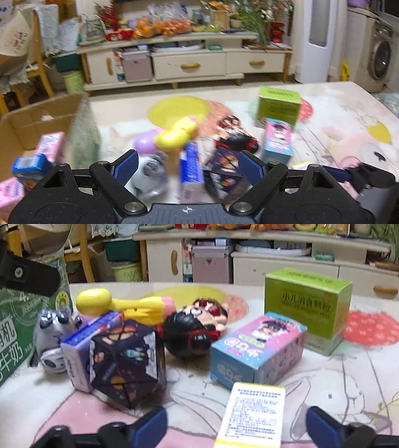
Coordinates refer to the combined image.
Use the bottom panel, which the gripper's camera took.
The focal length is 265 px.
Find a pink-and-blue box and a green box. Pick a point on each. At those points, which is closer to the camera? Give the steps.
Pink-and-blue box: at (257, 348), depth ≈ 19.9 cm
Green box: at (306, 305), depth ≈ 24.5 cm
Comparison: 19.9 < 24.5
Answer: pink-and-blue box
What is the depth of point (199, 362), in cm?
24.6
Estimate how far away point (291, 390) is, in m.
0.209
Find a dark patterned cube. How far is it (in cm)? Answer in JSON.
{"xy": [126, 362], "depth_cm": 16.9}
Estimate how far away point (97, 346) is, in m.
0.169
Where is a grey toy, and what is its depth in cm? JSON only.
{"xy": [51, 340], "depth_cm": 19.9}
